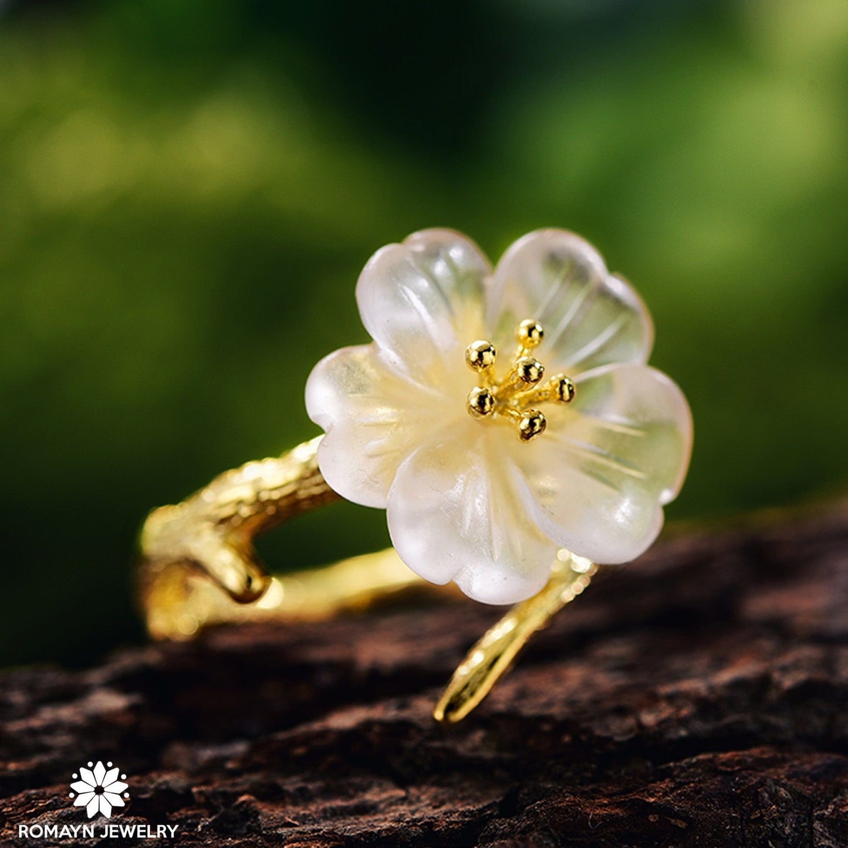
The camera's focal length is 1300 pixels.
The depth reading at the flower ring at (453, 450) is five centimetres.
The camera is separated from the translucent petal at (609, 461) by six centimetres.
